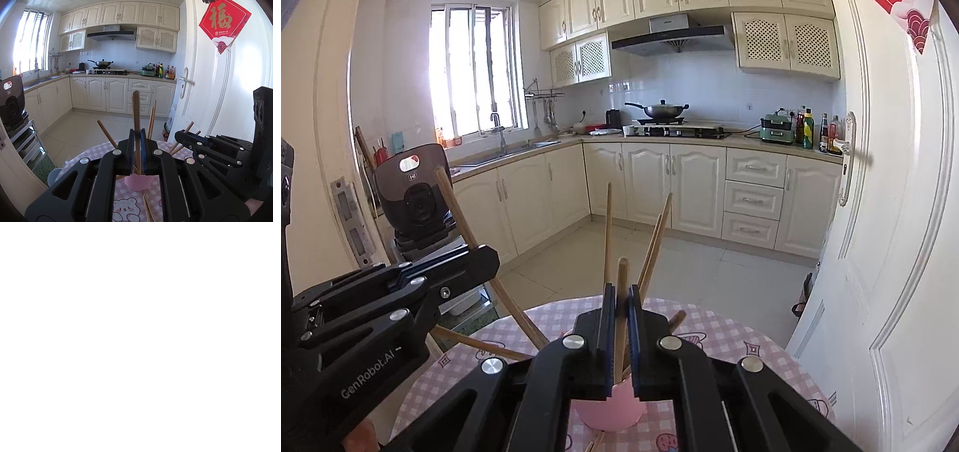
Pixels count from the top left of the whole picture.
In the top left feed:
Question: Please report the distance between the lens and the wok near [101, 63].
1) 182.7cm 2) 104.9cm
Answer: 1)

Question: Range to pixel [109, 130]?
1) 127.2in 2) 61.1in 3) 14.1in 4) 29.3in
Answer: 2)

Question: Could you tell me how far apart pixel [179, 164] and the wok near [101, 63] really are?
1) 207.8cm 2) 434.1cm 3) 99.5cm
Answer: 1)

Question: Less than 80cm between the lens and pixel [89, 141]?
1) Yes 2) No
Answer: 2)

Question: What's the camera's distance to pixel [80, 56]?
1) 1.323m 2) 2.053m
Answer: 2)

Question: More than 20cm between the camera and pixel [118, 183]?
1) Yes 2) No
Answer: 1)

